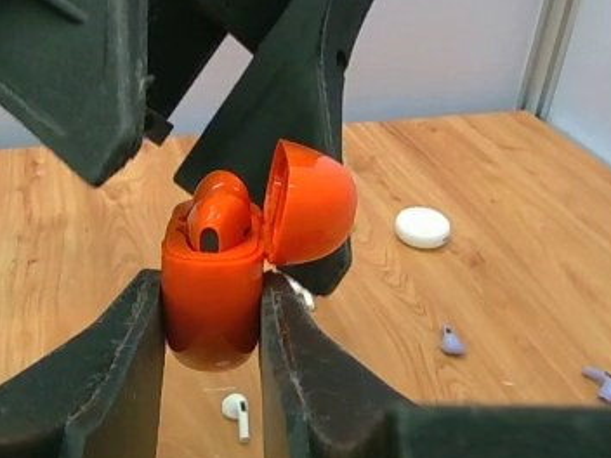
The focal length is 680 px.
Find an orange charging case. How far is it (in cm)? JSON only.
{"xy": [219, 240], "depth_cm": 12.8}
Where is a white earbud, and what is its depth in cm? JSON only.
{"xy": [235, 408], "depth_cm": 42.7}
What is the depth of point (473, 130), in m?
0.823
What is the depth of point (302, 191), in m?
0.127
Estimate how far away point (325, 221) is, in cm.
13.0
